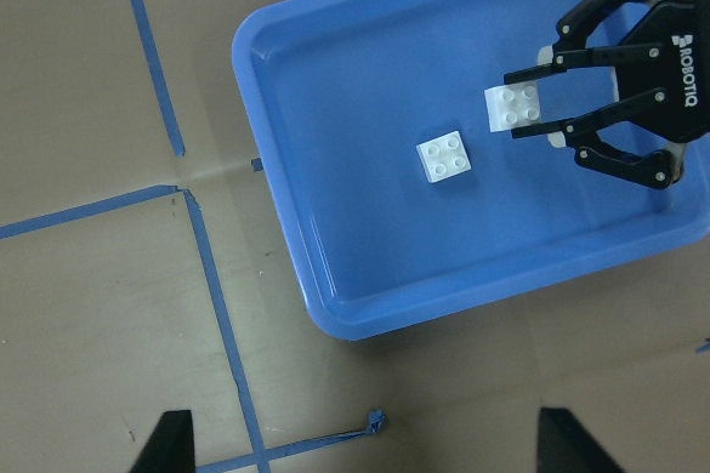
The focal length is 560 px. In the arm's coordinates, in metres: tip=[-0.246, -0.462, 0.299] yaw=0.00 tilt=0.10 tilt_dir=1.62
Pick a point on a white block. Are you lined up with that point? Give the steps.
White block: at (444, 155)
Where the gripper would land: (345, 277)
Offset right in the picture ~ 0.079 m
Offset up in the picture ~ 0.097 m
Picture right, in the arm's axes = (cos(yaw), sin(yaw)) = (cos(0.00), sin(0.00)) = (1.000, 0.000)
Picture up, in the arm's axes = (-sin(yaw), cos(yaw)) = (0.000, 1.000)
Move = offset right * picture right + offset up * picture up = 0.079 * (1.000, 0.000) + 0.097 * (0.000, 1.000) = (0.079, 0.097) m
Target = tip + move = (-0.246, -0.462) + (0.079, 0.097) = (-0.167, -0.365) m
Length of the move = sqrt(0.079**2 + 0.097**2) = 0.125 m
Lined up (within 0.02 m)? 0.125 >= 0.02, so no
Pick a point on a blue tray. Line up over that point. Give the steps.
Blue tray: at (358, 70)
Where the gripper would land: (345, 277)
Offset right in the picture ~ 0.014 m
Offset up in the picture ~ 0.169 m
Picture right, in the arm's axes = (cos(yaw), sin(yaw)) = (cos(0.00), sin(0.00)) = (1.000, 0.000)
Picture up, in the arm's axes = (-sin(yaw), cos(yaw)) = (0.000, 1.000)
Move = offset right * picture right + offset up * picture up = 0.014 * (1.000, 0.000) + 0.169 * (0.000, 1.000) = (0.014, 0.169) m
Target = tip + move = (-0.246, -0.462) + (0.014, 0.169) = (-0.232, -0.293) m
Length of the move = sqrt(0.014**2 + 0.169**2) = 0.170 m
Lined up before moving (within 0.02 m)? 0.170 >= 0.02, so no
